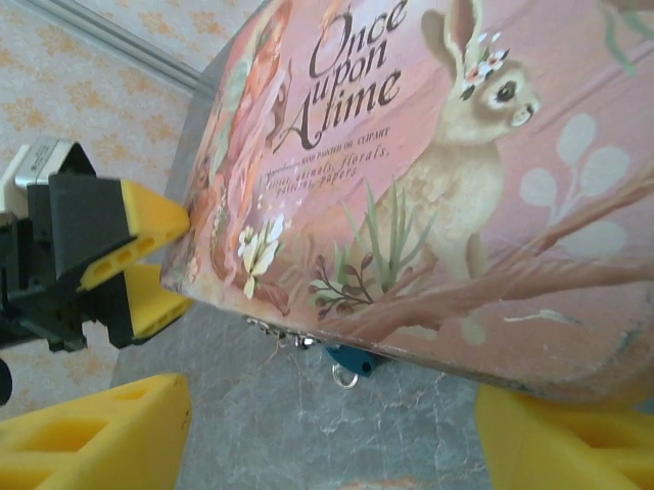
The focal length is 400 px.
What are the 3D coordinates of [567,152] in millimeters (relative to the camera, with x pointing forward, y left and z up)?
(70, -42, 16)

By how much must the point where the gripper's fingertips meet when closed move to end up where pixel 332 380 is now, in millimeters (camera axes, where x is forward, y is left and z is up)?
(131, 0, -43)

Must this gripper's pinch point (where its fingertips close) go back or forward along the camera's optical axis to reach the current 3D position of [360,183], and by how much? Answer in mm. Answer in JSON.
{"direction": "forward", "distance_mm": 21}

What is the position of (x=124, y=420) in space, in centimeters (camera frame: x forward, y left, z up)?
(6.9, 3.6, -3.1)

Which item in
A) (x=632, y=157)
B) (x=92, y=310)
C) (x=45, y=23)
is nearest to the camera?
(x=632, y=157)

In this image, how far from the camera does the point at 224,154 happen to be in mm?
213

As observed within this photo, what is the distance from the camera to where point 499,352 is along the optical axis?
0.072 m

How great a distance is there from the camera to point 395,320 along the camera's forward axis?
0.301 feet

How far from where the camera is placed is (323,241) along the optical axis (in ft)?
0.396

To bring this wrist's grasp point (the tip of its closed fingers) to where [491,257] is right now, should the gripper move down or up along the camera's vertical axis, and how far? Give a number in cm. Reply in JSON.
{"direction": "up", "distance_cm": 3.2}

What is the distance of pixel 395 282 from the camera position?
9.4 centimetres

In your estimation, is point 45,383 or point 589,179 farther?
point 45,383

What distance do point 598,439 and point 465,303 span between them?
0.108ft

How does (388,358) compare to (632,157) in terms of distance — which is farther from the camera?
(388,358)

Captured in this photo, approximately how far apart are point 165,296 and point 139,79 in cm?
60.8

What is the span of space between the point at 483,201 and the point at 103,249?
6.92 inches

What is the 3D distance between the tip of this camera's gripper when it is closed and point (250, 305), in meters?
0.062

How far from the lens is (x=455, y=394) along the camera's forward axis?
0.541 feet

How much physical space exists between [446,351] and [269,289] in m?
0.074

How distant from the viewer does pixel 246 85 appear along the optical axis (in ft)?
0.710

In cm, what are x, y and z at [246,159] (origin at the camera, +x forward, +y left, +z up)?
(18.7, 4.0, 3.8)

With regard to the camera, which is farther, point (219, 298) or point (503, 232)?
point (219, 298)

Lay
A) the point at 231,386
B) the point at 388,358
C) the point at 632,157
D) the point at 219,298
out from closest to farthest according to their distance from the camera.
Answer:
the point at 632,157, the point at 219,298, the point at 388,358, the point at 231,386

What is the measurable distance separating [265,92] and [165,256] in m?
0.122

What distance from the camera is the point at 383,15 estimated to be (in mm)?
129

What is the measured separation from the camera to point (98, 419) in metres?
0.070
